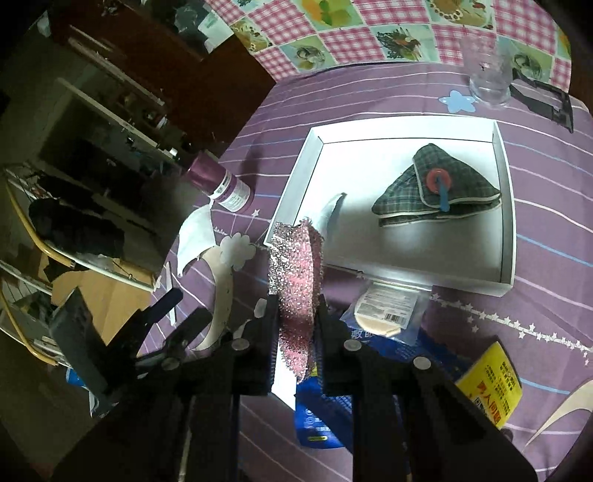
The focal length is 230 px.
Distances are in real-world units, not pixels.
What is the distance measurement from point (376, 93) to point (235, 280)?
0.411 m

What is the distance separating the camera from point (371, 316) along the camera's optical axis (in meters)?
0.180

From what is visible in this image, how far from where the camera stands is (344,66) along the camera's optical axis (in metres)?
0.417

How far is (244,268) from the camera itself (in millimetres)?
339

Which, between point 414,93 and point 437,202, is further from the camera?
point 414,93

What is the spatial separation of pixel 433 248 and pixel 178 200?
2520 millimetres

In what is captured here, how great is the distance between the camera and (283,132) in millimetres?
438

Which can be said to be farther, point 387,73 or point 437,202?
point 387,73

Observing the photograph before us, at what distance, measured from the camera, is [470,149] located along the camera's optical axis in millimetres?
199

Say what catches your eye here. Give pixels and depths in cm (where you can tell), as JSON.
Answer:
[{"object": "plaid fabric pouch", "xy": [437, 189], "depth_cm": 17.0}, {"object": "yellow packet", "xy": [493, 382]}, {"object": "clear glass", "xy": [486, 77]}, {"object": "pink glittery scrub sponge", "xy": [296, 281], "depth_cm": 11.0}, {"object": "white tray", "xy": [506, 222]}]

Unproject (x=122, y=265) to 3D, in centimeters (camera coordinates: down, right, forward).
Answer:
(13.2, -106.5, 112.3)

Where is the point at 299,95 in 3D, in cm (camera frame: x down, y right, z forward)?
(-36.9, 1.4, 47.8)

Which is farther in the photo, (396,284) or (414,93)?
(414,93)

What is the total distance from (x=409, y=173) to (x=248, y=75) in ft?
2.289

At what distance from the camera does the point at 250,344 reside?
78 mm

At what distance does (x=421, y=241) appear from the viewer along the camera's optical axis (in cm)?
20.6

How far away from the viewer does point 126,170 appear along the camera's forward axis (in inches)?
109.79

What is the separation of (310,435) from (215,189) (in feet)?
1.136
